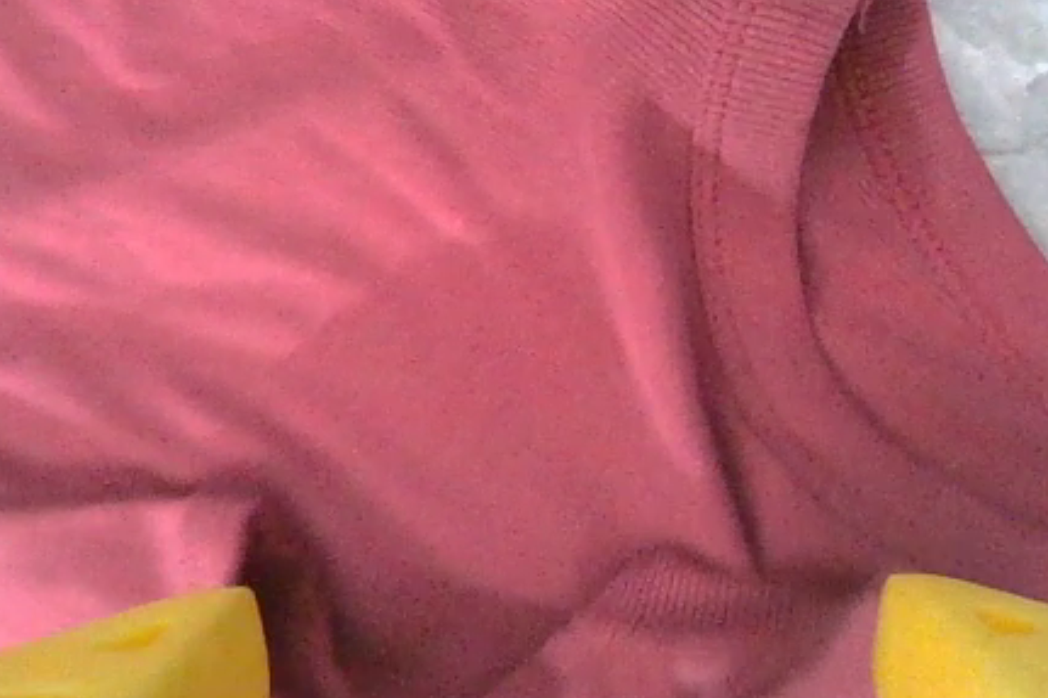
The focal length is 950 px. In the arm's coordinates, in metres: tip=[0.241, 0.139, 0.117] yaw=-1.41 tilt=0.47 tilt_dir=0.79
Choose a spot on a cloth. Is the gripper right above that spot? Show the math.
Cloth: at (533, 285)
Spot straight below the gripper: (713, 410)
Gap right in the picture ≈ -0.038 m
Gap up in the picture ≈ 0.024 m
Picture right, in the arm's axes = (cos(yaw), sin(yaw)) = (cos(-1.41), sin(-1.41)) = (0.160, -0.987)
Picture up, in the arm's axes = (-sin(yaw), cos(yaw)) = (0.987, 0.160)
Move = gap right × picture right + gap up × picture up = -0.038 × (0.160, -0.987) + 0.024 × (0.987, 0.160) = (0.018, 0.041) m
New position = tip + move = (0.241, 0.139) + (0.018, 0.041) = (0.259, 0.180) m
Distance to move = √(0.018² + 0.041²) = 0.045 m
Lined up (within 0.02 m)? 0.045 ≥ 0.02, so no
